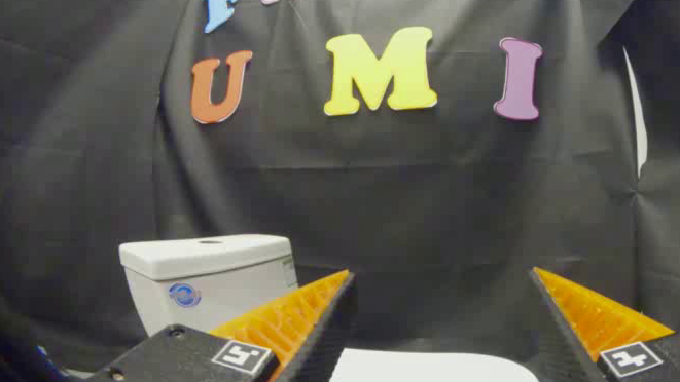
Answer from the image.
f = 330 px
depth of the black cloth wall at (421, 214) 107 centimetres
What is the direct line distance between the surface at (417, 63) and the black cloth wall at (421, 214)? 58 centimetres
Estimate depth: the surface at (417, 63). 100 centimetres
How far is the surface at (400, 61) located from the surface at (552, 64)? 52 centimetres
